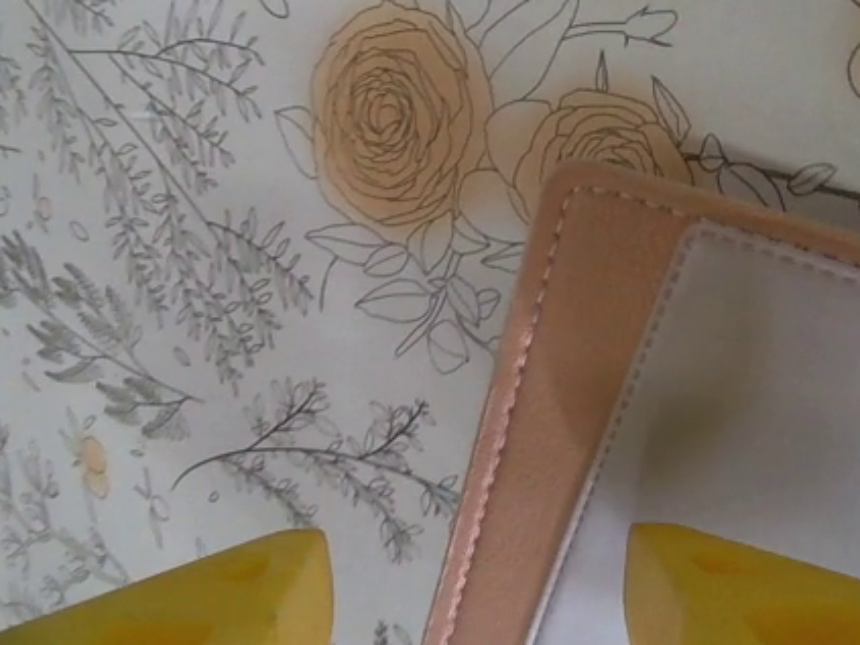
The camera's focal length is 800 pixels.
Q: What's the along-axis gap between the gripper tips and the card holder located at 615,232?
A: About 0.024 m
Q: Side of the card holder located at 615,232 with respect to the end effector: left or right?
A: Right
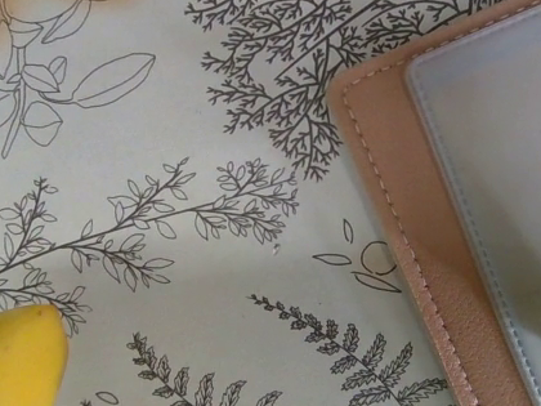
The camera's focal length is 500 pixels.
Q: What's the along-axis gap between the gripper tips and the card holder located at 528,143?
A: About 0.021 m
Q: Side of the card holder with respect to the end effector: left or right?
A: Right
